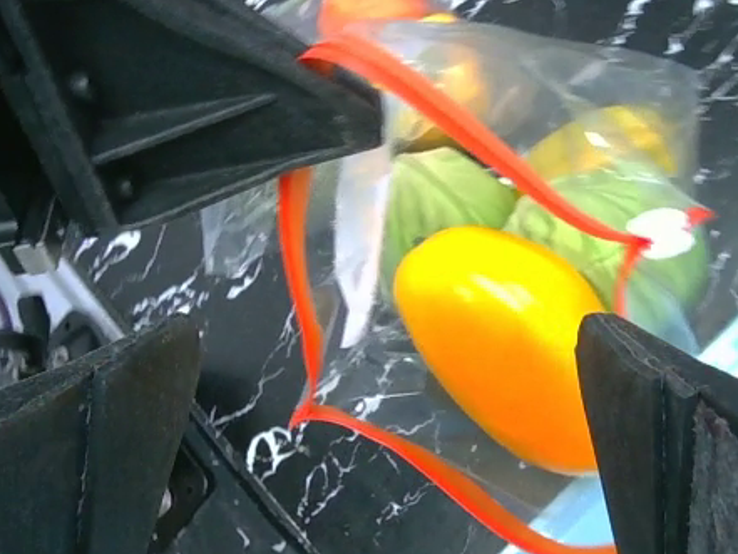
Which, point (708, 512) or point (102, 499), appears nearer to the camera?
point (708, 512)

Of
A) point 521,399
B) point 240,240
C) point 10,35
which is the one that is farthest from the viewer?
point 240,240

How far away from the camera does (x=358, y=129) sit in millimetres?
188

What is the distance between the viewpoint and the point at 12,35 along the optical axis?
13.9cm

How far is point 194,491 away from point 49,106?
0.356 m

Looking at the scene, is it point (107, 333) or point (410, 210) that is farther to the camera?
point (107, 333)

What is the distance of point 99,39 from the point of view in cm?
15.4

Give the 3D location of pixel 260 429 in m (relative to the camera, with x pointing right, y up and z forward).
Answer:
(-0.072, -0.101, 0.451)

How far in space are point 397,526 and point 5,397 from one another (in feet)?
1.089

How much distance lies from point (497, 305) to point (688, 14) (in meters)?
0.293

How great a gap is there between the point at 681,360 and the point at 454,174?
0.828 ft

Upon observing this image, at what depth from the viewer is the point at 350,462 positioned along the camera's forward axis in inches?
16.43

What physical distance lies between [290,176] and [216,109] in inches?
1.35

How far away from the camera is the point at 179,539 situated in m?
0.457

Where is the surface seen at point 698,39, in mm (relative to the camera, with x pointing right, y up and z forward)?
(205, 148, 387)

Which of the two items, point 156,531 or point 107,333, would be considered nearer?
point 156,531

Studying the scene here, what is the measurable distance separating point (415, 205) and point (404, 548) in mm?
202

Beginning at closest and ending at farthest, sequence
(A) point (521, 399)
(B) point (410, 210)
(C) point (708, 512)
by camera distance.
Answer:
(C) point (708, 512)
(A) point (521, 399)
(B) point (410, 210)

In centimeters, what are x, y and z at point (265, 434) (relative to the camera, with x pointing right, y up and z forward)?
(-6.8, -10.4, 44.8)

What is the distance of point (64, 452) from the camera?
94 mm

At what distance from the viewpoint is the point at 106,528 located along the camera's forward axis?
0.106m

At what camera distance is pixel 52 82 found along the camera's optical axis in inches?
5.75

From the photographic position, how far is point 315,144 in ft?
0.618
